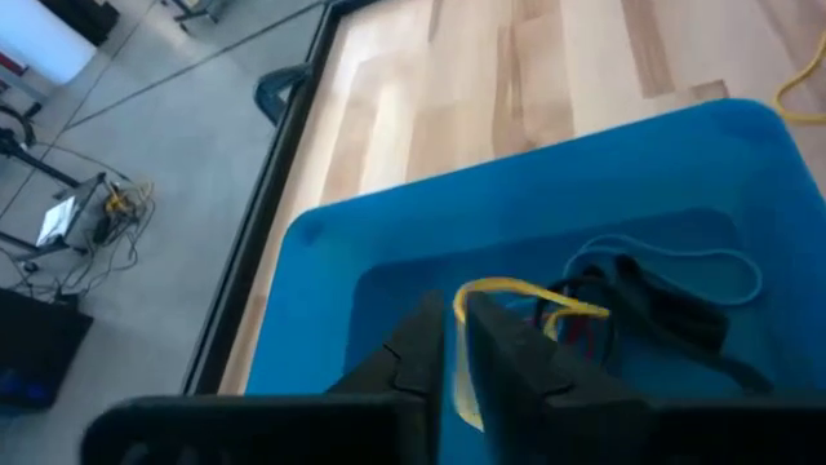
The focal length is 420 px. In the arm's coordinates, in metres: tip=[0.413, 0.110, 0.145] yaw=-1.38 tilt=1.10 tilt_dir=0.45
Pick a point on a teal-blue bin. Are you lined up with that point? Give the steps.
Teal-blue bin: pixel (689, 180)
Where the gripper would land if lowered straight down: (563, 430)
Error right in the picture ≈ 0.092 m
Error up in the picture ≈ 0.099 m
Picture right, in the arm's axes = (cos(yaw), sin(yaw)) = (cos(-1.38), sin(-1.38)) = (0.190, -0.982)
Picture up, in the arm's axes = (-sin(yaw), cos(yaw)) = (0.982, 0.190)
Move = error right × picture right + error up × picture up = 0.092 × (0.190, -0.982) + 0.099 × (0.982, 0.190) = (0.115, -0.072) m
Goal = tip + move = (0.413, 0.110) + (0.115, -0.072) = (0.528, 0.038) m
Length of the move = √(0.115² + (-0.072)²) = 0.136 m
Lined up (within 0.02 m)? 0.136 ≥ 0.02, so no
